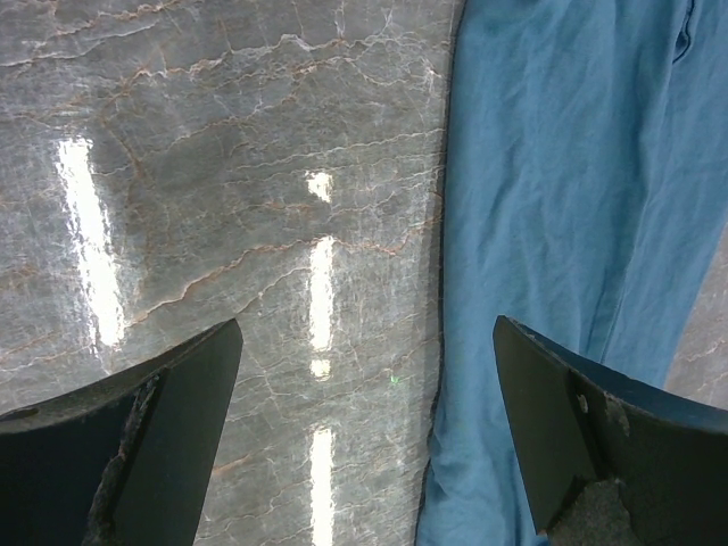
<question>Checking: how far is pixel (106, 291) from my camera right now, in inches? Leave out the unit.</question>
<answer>6.9</answer>
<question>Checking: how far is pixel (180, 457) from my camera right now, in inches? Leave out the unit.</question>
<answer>4.1</answer>
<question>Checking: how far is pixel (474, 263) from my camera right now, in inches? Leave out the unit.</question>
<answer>9.3</answer>
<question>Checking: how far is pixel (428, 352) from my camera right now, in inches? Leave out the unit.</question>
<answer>9.9</answer>
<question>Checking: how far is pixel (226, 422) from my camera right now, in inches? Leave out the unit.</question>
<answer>8.5</answer>
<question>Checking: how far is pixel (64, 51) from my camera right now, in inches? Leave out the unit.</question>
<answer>5.8</answer>
